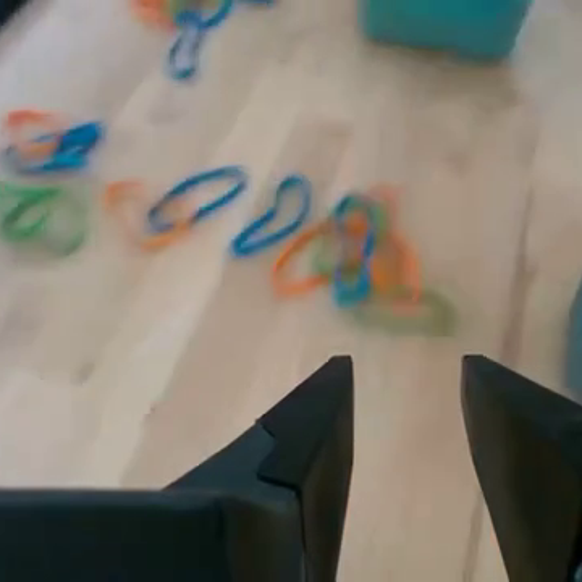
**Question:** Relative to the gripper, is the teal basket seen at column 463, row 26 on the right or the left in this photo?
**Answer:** Right

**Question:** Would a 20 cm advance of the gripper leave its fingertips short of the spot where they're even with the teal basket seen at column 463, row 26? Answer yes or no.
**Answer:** Yes

